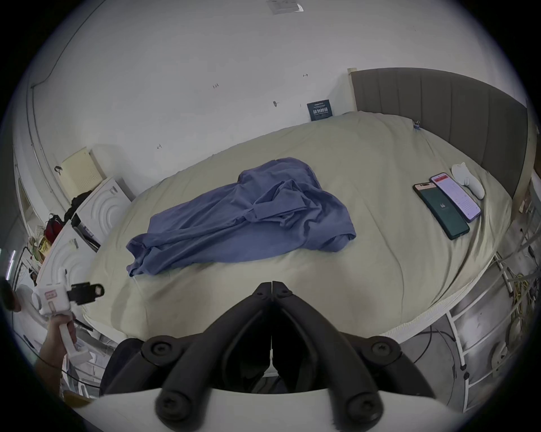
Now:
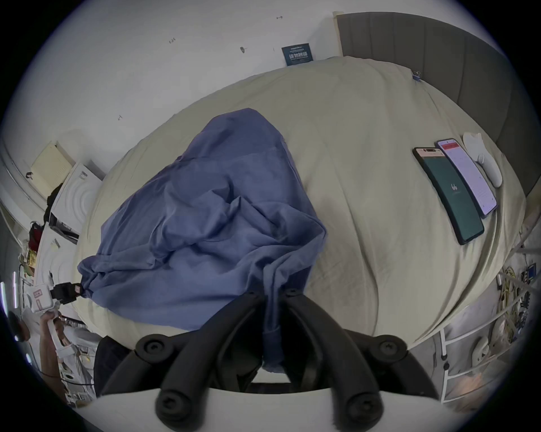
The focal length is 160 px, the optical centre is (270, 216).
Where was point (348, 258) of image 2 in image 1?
[378, 248]
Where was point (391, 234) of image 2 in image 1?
[401, 234]
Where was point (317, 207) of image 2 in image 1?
[355, 222]
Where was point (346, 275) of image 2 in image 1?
[378, 257]
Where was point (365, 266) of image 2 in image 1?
[388, 252]
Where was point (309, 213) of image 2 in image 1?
[352, 224]
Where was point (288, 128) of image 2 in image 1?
[328, 175]
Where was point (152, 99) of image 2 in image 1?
[193, 136]
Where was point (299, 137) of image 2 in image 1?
[337, 181]
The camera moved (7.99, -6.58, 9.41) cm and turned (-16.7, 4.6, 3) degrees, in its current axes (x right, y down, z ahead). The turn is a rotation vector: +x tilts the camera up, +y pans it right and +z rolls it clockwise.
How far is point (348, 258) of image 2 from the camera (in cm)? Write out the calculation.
In image 1: (378, 248)
Lens distortion: too large to triangulate
Estimated depth: about 14.5 cm
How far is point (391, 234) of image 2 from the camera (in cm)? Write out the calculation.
In image 1: (401, 234)
Lens distortion: too large to triangulate
Estimated depth: about 13.9 cm
